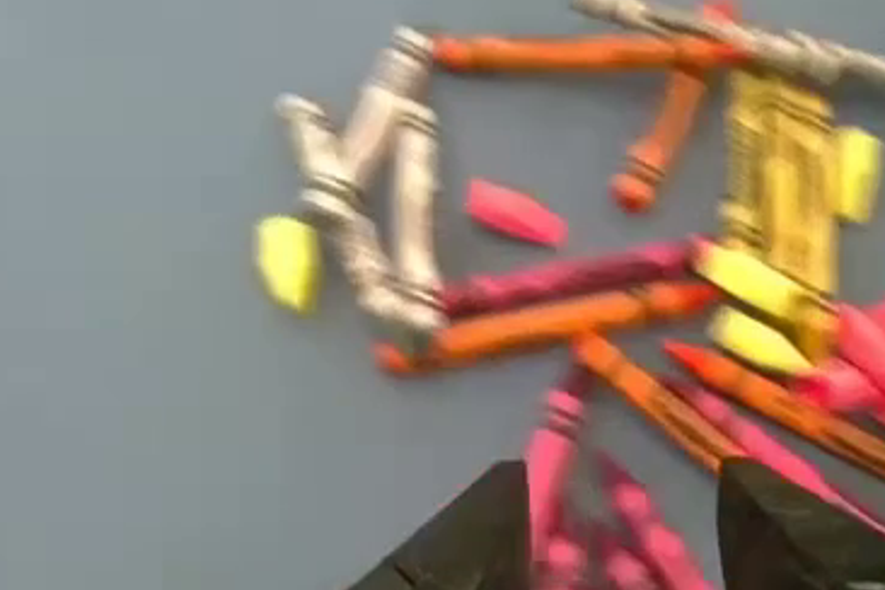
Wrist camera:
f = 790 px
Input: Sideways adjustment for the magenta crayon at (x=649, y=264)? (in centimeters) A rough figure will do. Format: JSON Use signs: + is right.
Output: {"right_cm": 2}
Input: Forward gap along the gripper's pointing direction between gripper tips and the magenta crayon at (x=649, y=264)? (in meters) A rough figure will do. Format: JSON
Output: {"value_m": 0.12}
